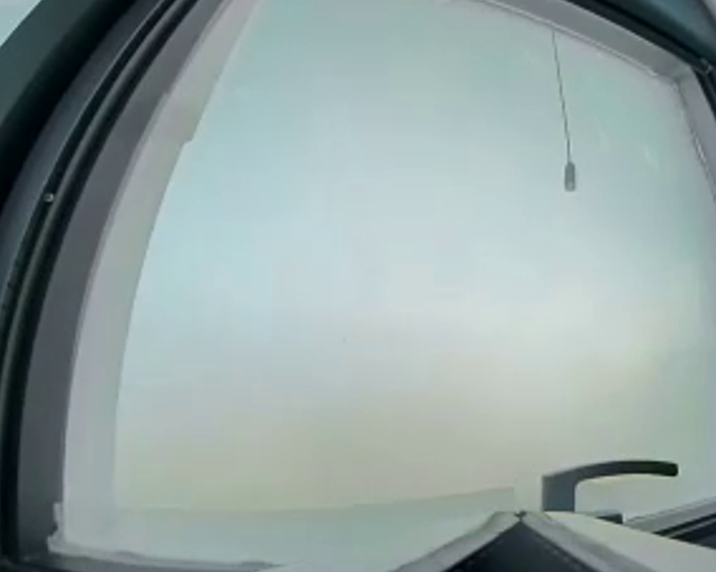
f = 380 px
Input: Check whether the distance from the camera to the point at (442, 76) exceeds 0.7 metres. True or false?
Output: false
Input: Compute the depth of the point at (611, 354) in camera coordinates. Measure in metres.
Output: 0.313 metres from the camera.
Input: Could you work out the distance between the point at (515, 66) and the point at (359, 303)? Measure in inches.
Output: They're about 16.2 inches apart.
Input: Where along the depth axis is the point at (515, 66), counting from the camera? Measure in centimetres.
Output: Maybe 47.5 centimetres.
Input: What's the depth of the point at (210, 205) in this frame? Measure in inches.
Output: It's about 14.0 inches away.
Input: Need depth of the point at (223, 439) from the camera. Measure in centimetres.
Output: 28.0 centimetres from the camera.
